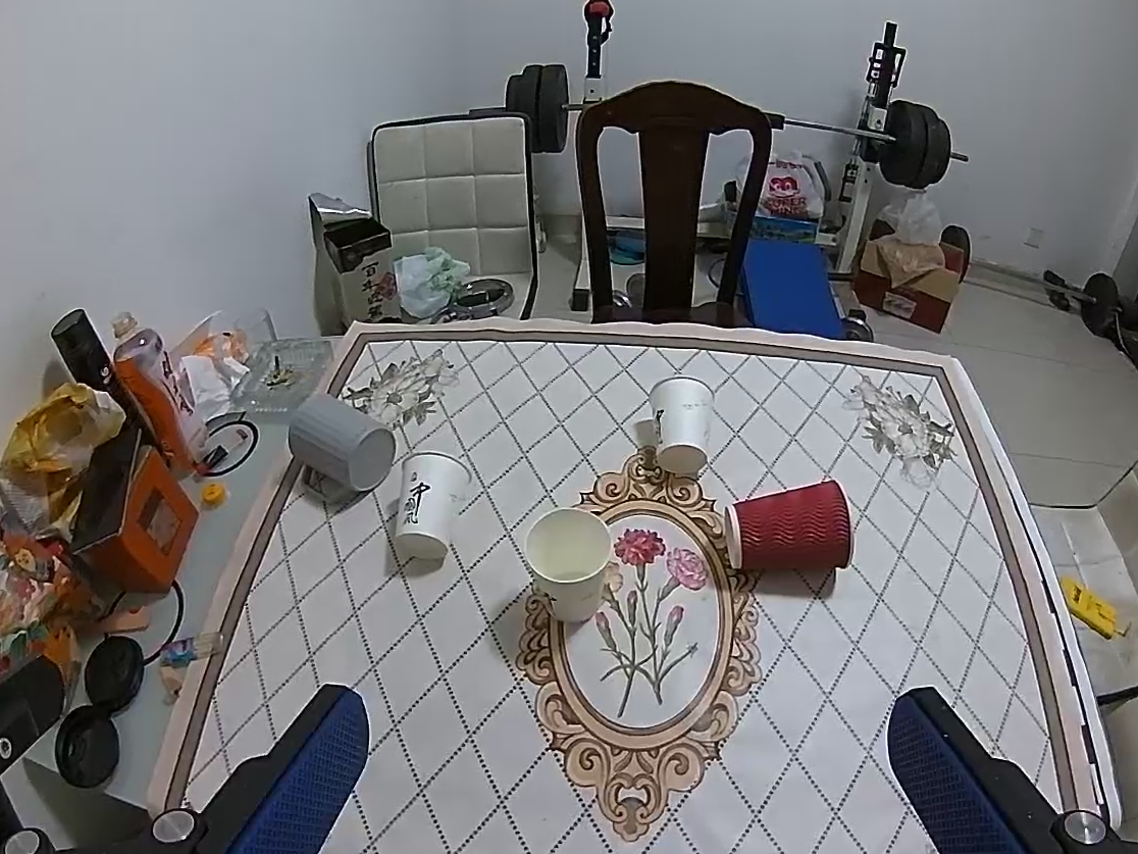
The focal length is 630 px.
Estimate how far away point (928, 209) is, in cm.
189.4
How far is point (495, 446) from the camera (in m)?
0.708
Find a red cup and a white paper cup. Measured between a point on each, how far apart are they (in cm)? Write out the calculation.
Red cup: at (792, 530), depth ≈ 56.1 cm
White paper cup: at (679, 401), depth ≈ 66.7 cm
Gap in the image plane ≈ 16.5 cm
Depth gap = 66.7 - 56.1 = 10.6 cm
Distance = √(gap in the image plane² + depth gap²) = √(16.5² + 10.6²) = 19.6 cm
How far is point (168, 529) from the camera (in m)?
0.576
